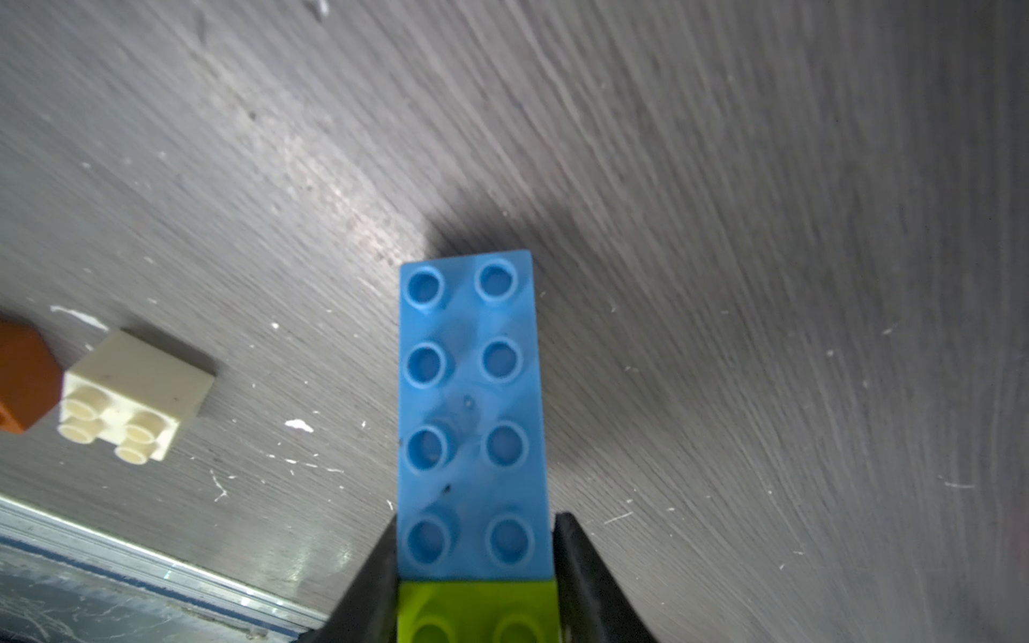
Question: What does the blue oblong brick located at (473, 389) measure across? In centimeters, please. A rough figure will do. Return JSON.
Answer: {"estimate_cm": 3}

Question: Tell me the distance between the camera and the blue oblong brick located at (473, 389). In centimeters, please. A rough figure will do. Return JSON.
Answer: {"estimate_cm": 7}

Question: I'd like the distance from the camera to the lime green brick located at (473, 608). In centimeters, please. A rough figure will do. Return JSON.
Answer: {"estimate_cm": 6}

